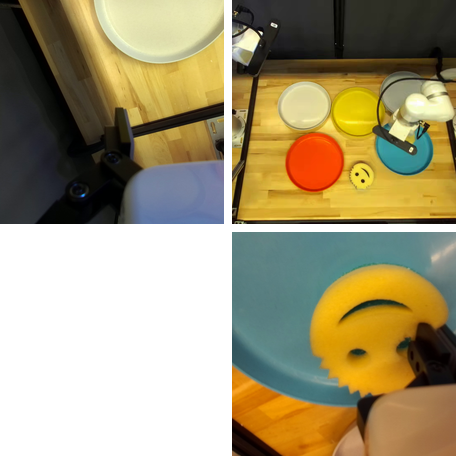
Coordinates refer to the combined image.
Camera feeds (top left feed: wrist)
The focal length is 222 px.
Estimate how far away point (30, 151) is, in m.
0.487
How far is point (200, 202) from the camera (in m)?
0.066
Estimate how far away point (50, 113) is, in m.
0.600
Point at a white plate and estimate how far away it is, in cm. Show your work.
Position in the image: (168, 33)
Edge pixels: (104, 31), (222, 31)
Span in the image = 222 − 104 = 118 px
Physical span ≈ 21.4 cm
Distance = focal length × physical span / span in the image = 222 × 21.4 / 118 = 40.3 cm
